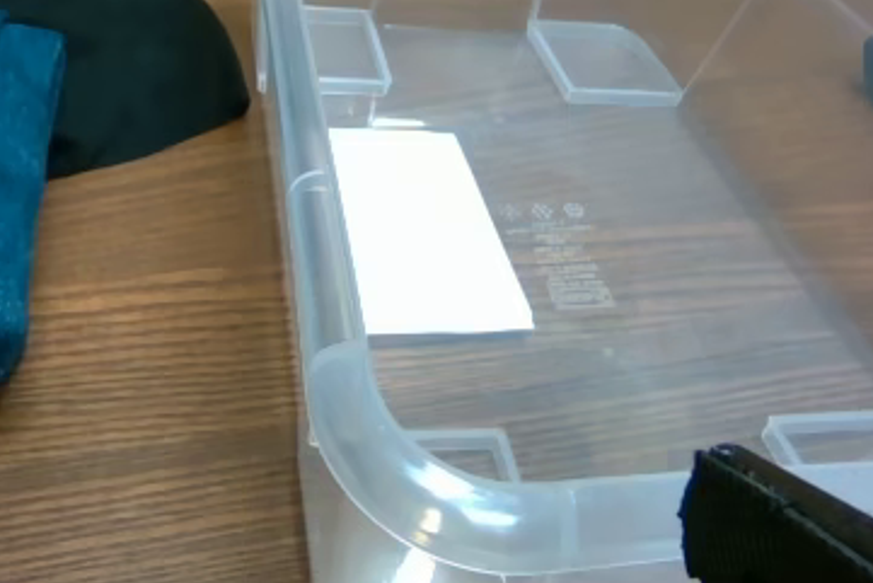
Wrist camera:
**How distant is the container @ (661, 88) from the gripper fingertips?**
Approximately 41.7 cm

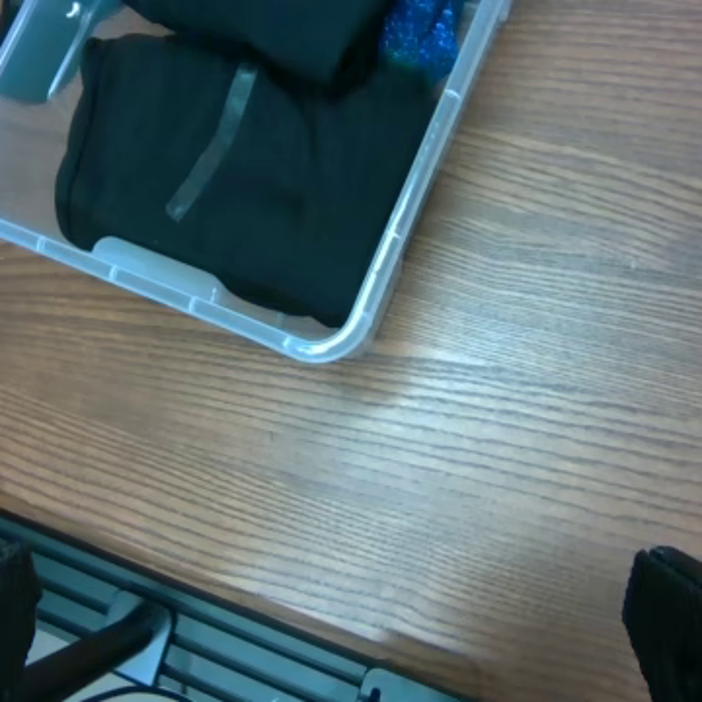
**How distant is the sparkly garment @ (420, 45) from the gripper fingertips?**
Approximately 37.4 cm

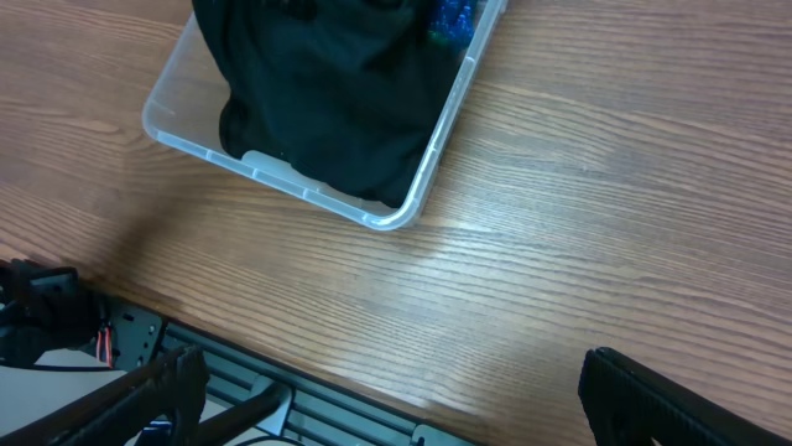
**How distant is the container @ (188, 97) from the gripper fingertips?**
Approximately 40.2 cm

